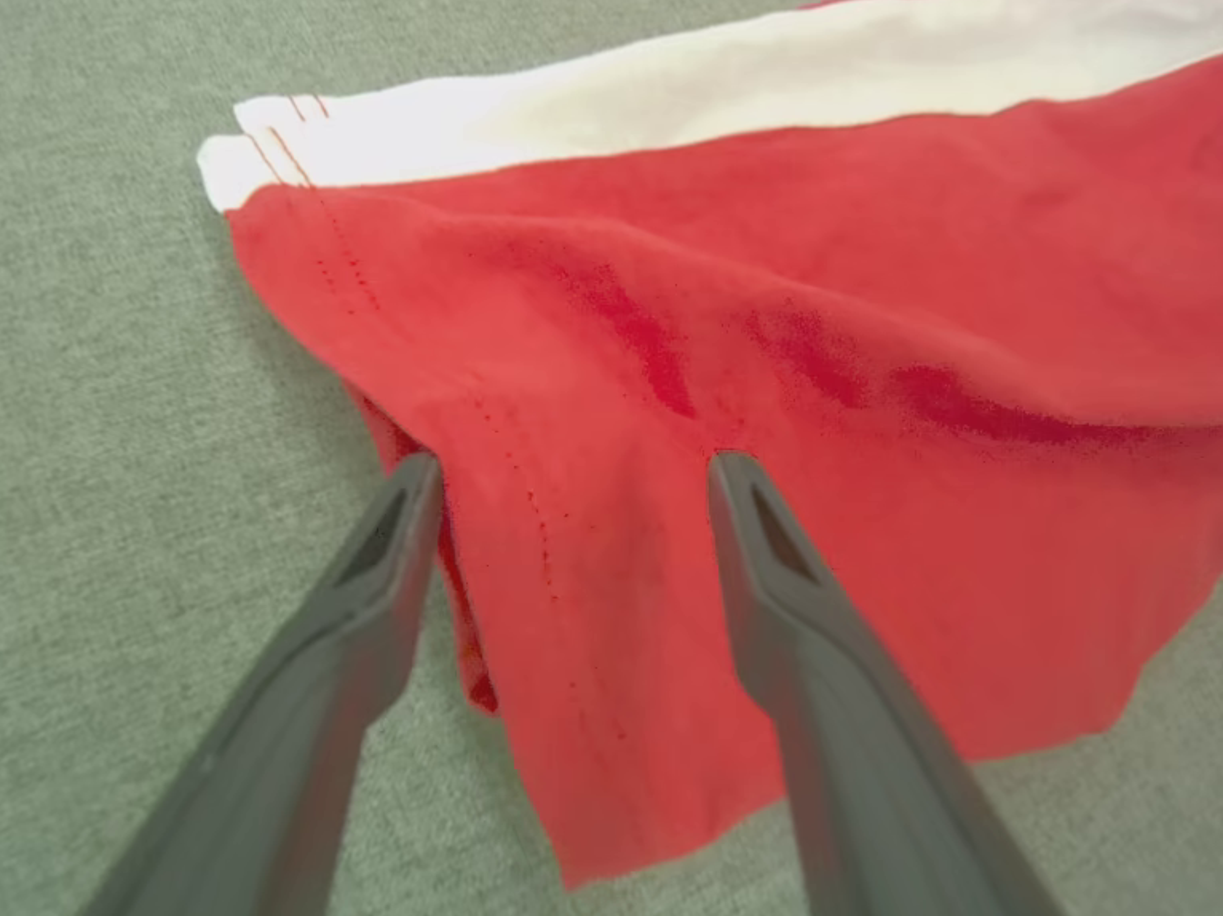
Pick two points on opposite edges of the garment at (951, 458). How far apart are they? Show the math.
Actual span ≈ 18.2 cm
Edges: (823, 2), (1034, 750)
Span in the image = √((1034 − 823)² + (750 − 2)²) = 777 px
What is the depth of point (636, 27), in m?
0.222
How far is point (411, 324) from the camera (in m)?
0.140
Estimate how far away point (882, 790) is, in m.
0.068
